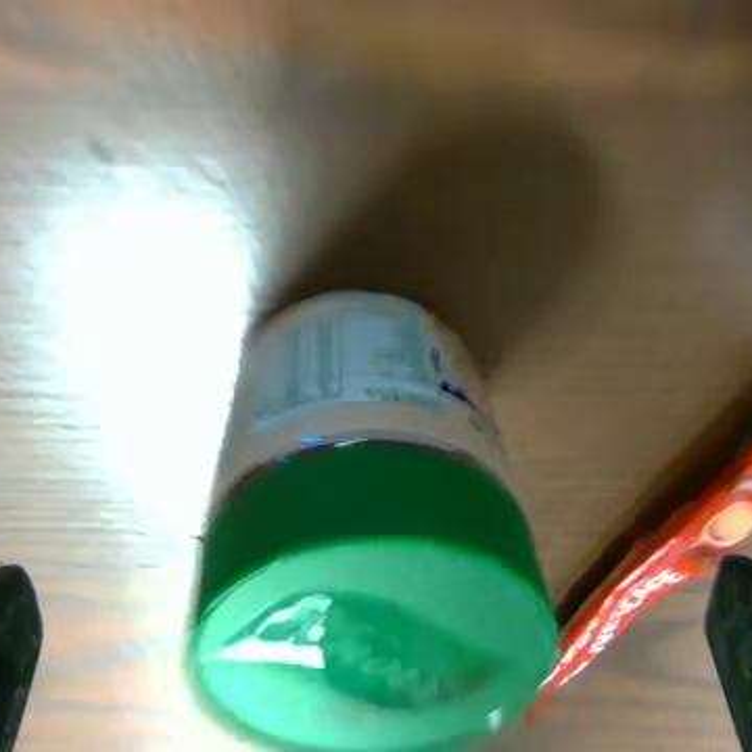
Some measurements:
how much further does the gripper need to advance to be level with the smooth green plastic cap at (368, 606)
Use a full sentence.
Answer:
The fingertips would come level with the smooth green plastic cap at (368, 606) after a forward move of 0.006 m.
